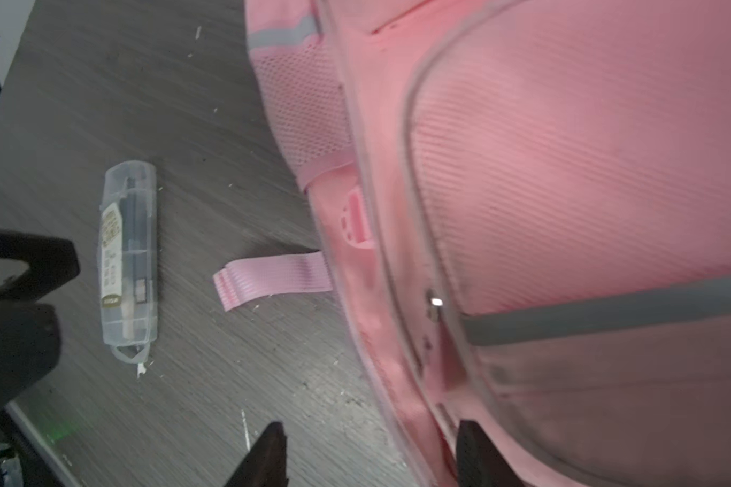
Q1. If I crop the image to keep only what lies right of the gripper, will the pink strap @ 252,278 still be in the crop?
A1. no

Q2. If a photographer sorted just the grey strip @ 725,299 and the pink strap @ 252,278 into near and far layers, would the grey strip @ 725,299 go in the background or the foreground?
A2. the foreground

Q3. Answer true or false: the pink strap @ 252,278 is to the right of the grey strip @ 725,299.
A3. false

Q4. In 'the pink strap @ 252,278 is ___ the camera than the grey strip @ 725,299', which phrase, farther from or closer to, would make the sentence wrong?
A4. closer to

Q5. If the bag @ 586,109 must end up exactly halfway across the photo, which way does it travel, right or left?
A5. left

